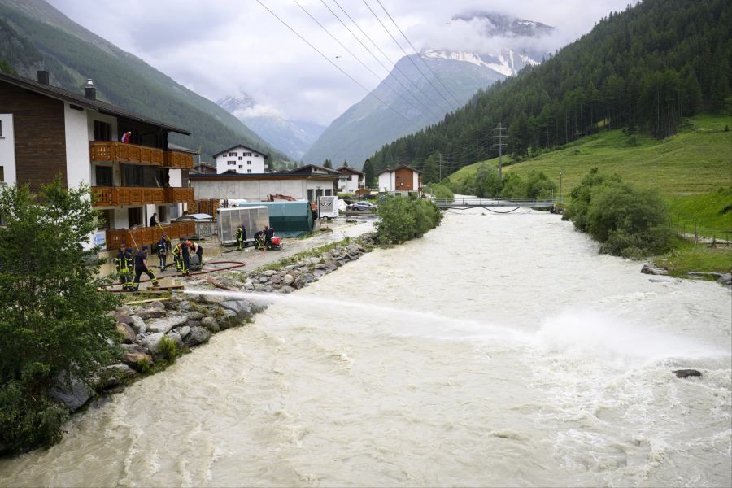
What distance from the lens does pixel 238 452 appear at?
10742 mm

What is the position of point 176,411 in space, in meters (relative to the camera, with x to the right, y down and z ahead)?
(-4.59, 4.04, 12.71)

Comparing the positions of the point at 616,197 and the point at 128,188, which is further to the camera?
the point at 616,197

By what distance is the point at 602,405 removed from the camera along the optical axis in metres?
12.6

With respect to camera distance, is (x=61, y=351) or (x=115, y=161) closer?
(x=61, y=351)

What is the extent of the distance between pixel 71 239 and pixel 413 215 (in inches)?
1638

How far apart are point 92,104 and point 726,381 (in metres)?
29.6

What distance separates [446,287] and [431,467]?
60.1ft

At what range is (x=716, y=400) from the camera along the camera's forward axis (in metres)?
12.7

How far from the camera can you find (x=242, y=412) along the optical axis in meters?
12.6

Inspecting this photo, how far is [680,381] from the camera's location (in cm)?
1391

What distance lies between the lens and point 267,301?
23.0 m

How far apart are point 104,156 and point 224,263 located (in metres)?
8.59

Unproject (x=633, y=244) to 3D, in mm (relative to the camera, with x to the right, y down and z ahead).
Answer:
(18388, 28, 36156)

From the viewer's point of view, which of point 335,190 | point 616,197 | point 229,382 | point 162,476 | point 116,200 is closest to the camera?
point 162,476

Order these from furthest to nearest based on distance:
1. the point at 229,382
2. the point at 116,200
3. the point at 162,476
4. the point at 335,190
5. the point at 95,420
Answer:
the point at 335,190 > the point at 116,200 > the point at 229,382 > the point at 95,420 > the point at 162,476

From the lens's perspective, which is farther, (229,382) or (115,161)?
(115,161)

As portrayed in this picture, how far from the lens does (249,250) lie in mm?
36750

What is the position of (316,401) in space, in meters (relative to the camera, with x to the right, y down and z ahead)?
(-1.23, 3.95, 13.17)

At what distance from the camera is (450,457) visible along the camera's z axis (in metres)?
10.4

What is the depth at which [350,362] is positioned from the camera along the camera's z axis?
629 inches

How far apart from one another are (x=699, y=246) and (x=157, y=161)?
35.2 metres

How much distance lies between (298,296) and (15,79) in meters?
17.2
